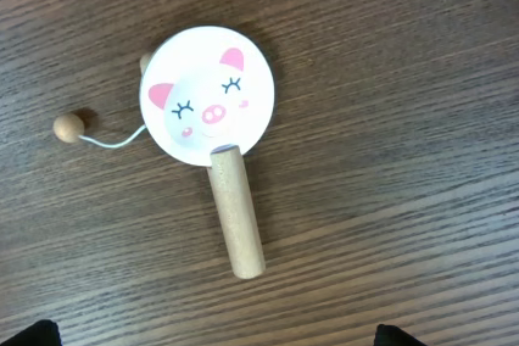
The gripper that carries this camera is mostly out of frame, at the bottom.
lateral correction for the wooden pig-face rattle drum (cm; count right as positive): -0.3
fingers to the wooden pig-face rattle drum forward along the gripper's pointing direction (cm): 7.5
